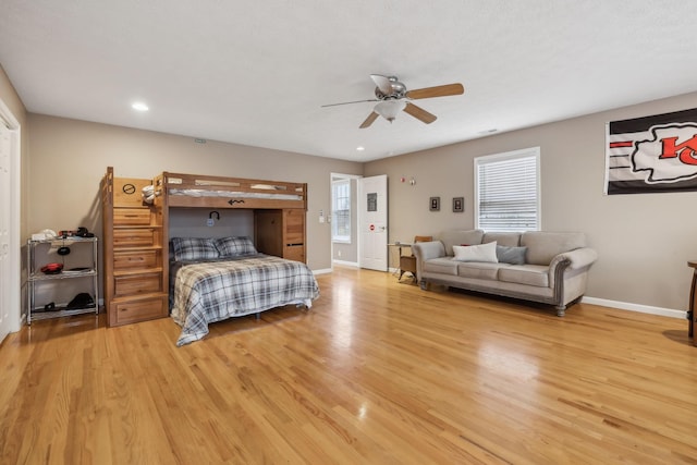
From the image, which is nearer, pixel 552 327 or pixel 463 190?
pixel 552 327

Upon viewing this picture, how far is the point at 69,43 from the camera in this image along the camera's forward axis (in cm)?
249

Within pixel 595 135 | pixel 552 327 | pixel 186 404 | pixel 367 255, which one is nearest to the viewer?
pixel 186 404

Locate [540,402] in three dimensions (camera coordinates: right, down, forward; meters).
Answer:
(1.22, 1.07, 2.06)

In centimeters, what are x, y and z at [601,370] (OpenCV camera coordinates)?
(192, 105, 247)

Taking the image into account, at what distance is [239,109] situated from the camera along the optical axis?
399 cm

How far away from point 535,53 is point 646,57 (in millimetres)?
985

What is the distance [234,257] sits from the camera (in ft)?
16.0

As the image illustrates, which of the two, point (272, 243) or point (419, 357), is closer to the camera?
point (419, 357)

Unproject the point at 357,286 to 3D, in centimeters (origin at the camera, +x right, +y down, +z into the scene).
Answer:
(16, 93, 557)

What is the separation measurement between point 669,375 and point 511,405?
1404 mm

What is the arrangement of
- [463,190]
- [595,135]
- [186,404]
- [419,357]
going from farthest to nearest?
[463,190]
[595,135]
[419,357]
[186,404]

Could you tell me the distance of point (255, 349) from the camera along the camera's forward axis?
295 cm

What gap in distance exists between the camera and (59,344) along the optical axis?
3031 mm

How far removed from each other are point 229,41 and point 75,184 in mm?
3322

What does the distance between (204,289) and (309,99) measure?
237 cm

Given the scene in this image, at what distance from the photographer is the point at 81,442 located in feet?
5.59

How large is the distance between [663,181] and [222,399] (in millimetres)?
5057

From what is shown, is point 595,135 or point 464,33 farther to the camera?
point 595,135

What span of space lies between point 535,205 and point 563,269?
142 cm

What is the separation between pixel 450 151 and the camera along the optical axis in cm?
593

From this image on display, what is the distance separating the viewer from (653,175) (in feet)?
12.6

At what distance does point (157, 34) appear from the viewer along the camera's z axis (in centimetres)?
239
